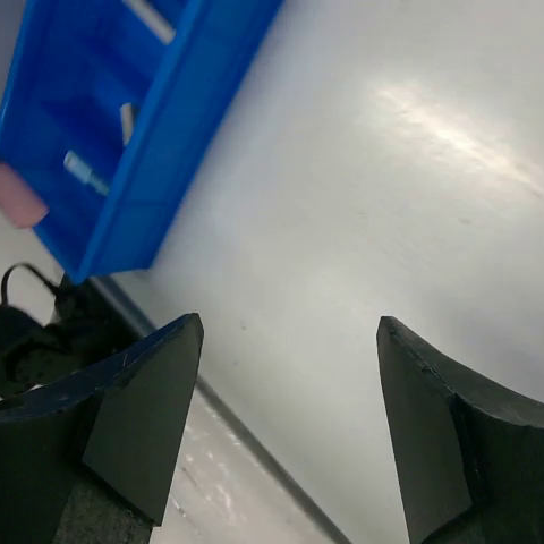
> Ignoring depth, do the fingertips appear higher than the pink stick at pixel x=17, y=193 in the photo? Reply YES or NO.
NO
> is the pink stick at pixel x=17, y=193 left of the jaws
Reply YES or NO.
YES
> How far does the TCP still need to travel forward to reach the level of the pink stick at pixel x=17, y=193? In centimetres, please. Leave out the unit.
16.9
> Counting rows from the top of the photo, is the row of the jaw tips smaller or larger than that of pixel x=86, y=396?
smaller
